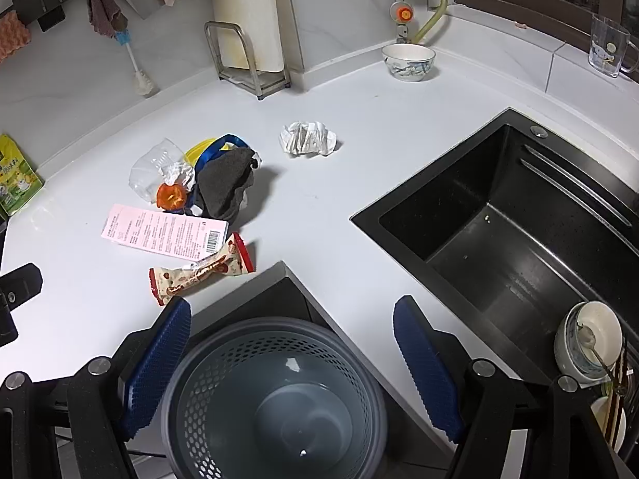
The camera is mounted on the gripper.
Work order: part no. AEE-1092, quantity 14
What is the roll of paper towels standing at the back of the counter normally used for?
Wiping up spills and drying things
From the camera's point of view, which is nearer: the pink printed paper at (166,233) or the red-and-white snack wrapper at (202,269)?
the red-and-white snack wrapper
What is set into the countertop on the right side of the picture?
It is a black kitchen sink.
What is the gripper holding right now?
Nothing
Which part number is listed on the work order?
AEE-1092
